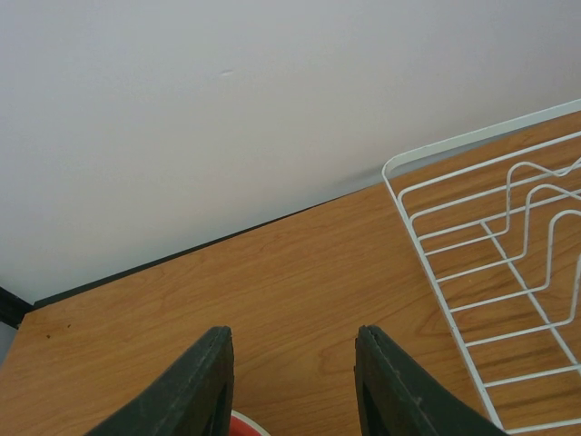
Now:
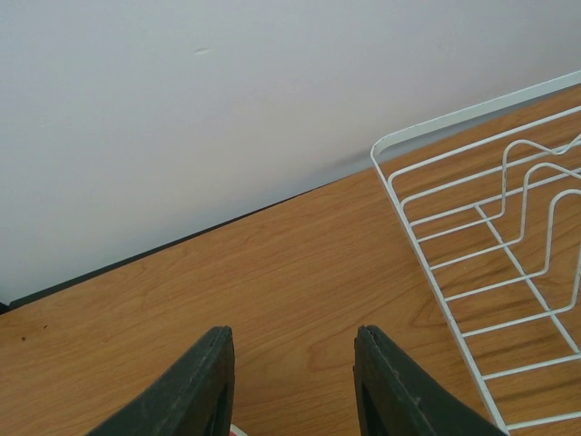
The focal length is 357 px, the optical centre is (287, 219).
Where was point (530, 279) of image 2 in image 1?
[532, 293]
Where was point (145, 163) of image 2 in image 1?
[169, 174]
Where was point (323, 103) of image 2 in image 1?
[338, 121]
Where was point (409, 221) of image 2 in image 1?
[418, 235]
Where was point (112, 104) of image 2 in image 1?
[142, 120]
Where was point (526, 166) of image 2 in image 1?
[529, 187]
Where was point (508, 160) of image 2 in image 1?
[512, 180]
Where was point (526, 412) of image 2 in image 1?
[525, 419]
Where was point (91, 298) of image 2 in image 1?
[112, 300]
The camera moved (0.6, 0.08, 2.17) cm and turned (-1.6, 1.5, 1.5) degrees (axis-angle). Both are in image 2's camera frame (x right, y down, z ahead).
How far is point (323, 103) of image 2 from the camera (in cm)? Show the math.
In image 1: (338, 121)
Lens distortion: small
With the camera's turn undone = (338, 121) rotated by (1.6, -1.5, -1.5) degrees = (326, 109)
Shift in y = 109 − 103 = 6 px, too small to triangulate
Depth by eye ≈ 37.3 cm
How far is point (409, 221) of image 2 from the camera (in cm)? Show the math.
In image 1: (418, 235)
Lens distortion: small
With the camera's turn undone = (418, 235) rotated by (1.6, -1.5, -1.5) degrees = (408, 222)
Shift in x = 408 − 409 = -1 px, too small to triangulate
Depth by eye ≈ 35.4 cm
